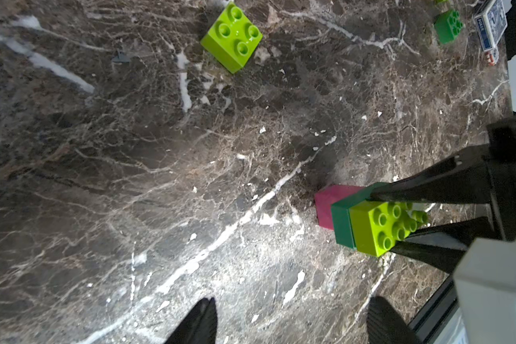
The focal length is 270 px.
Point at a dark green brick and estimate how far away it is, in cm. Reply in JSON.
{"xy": [448, 26], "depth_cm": 38.2}
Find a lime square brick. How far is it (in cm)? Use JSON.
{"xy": [232, 36], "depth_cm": 18.8}
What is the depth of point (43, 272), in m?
0.144
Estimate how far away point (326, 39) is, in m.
0.267
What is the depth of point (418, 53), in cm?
36.6
